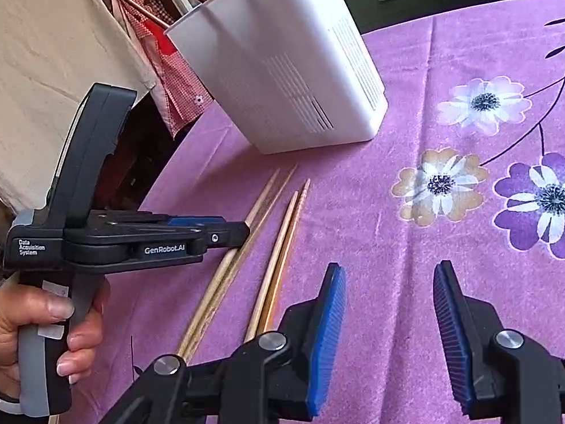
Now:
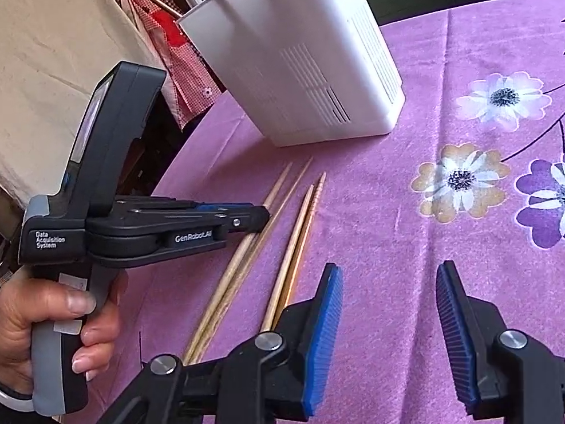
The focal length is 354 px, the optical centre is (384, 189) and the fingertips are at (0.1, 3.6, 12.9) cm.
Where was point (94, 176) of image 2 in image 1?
[70, 191]
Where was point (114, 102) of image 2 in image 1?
[88, 121]
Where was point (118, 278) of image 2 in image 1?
[102, 285]
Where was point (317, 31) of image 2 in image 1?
[298, 41]
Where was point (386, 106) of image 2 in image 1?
[368, 113]
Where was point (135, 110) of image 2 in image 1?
[108, 129]
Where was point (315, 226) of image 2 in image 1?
[299, 232]
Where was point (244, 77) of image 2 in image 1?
[229, 86]
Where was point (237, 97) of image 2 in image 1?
[224, 105]
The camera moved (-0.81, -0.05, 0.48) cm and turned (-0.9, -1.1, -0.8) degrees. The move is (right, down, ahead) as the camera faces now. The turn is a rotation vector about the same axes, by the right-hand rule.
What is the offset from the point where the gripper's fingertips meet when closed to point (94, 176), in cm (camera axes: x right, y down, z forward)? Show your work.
In image 1: (70, 191)
Lens distortion: noticeable, but triangulation still works here
Corrected for the turn = (70, 191) rotated by (0.9, 1.1, 0.8) degrees = (82, 181)
Parallax in x = 82 − 94 = -12 px
Pixels from centre = 82 − 384 = -302 px
Depth = (focal length × move right − pixels from centre × move ahead) / parallax = (354 × (-0.81) − (-302) × 0.48) / (-12) = (-286.74 − (-144.96)) / (-12) = -141.78 / (-12) = 11.8 cm
Right of the camera ≈ -12.9 cm
Down from the camera ≈ -0.6 cm
Offset = (right, down, depth) − fingertips = (-12.9, -0.6, 11.8) − (0.1, 3.6, 12.9) = (-13.0, -4.2, -1.1) cm
Would the fingertips close on that exact spot? no
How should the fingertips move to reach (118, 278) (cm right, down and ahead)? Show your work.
In image 1: (102, 285)
Lens distortion: too large to triangulate
Depth by eye ≈ 15.4 cm
Right of the camera ≈ -15.2 cm
Down from the camera ≈ 5.0 cm
Offset = (right, down, depth) − fingertips = (-15.2, 5.0, 15.4) − (0.1, 3.6, 12.9) = (-15.3, 1.4, 2.5) cm
Would the fingertips close on that exact spot? no
